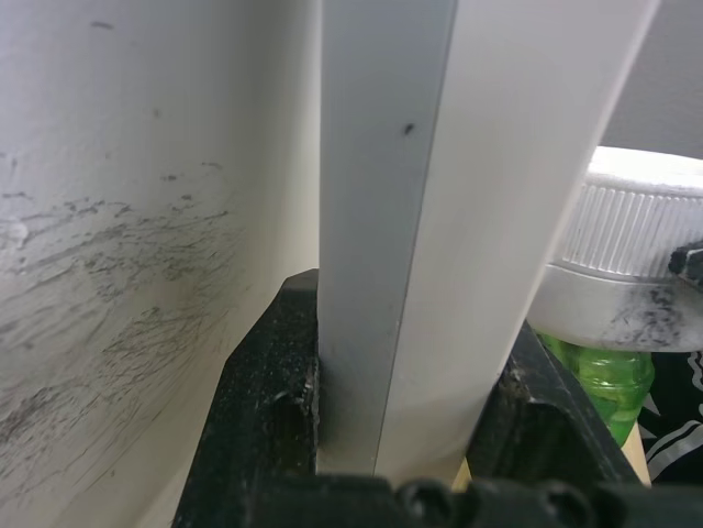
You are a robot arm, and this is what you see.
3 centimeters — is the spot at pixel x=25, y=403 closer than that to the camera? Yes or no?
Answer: No.
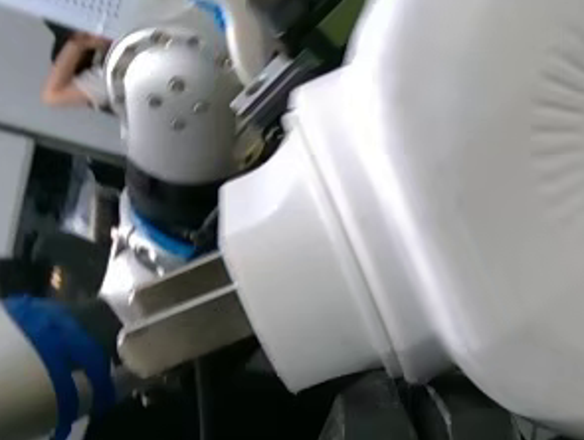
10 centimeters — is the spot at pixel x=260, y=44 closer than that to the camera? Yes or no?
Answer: No.
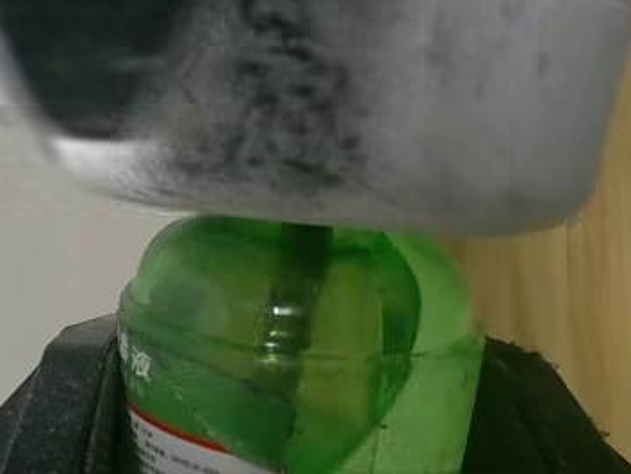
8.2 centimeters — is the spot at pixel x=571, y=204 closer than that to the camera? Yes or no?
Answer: Yes.
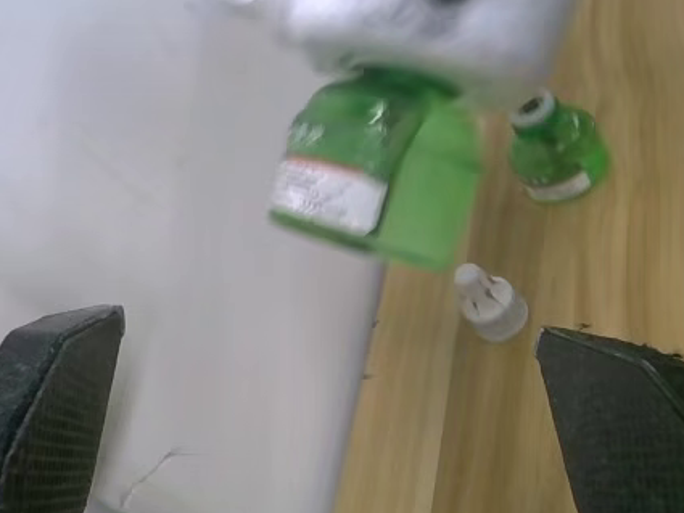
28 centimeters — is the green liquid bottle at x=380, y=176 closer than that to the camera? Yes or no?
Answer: Yes.
